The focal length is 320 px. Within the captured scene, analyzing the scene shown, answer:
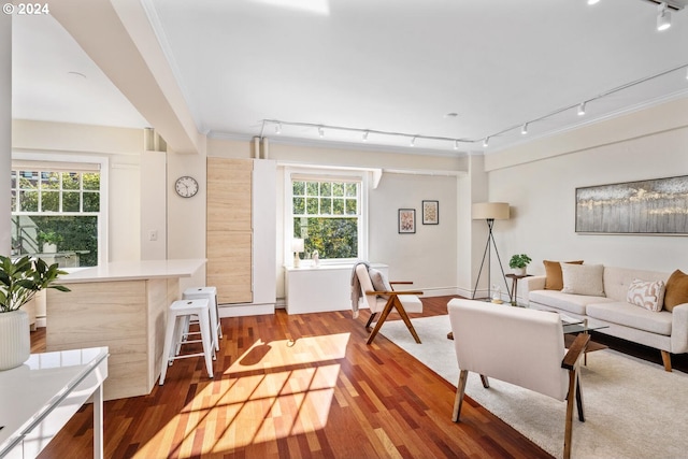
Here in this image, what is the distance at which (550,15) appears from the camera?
6.97ft

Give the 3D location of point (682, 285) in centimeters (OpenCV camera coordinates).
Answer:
(327, 54, 312)

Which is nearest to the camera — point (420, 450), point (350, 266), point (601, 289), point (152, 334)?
point (420, 450)

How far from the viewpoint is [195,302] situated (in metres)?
2.91

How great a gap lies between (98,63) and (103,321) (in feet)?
5.86

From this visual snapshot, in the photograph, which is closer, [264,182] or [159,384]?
[159,384]

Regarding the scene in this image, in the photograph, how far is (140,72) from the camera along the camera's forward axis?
85.4 inches

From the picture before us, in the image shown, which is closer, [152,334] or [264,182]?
[152,334]

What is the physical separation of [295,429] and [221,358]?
1466 mm

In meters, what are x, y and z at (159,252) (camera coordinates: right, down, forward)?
(-2.48, 0.30, 4.35)

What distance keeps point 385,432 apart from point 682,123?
4.20m

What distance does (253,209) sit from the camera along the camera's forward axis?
4.75 meters

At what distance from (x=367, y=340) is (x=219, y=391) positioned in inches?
68.0

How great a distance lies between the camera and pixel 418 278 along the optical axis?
607cm

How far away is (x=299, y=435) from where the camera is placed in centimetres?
204

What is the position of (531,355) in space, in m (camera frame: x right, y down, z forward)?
(1.08, 0.73, 1.87)

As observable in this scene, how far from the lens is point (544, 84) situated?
314 cm

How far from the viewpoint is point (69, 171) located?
4.34 metres

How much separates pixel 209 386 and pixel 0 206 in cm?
198

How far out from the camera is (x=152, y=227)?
430 centimetres

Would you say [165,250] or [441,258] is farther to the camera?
[441,258]

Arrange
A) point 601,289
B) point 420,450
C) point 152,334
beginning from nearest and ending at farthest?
point 420,450
point 152,334
point 601,289

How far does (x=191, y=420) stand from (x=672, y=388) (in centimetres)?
369
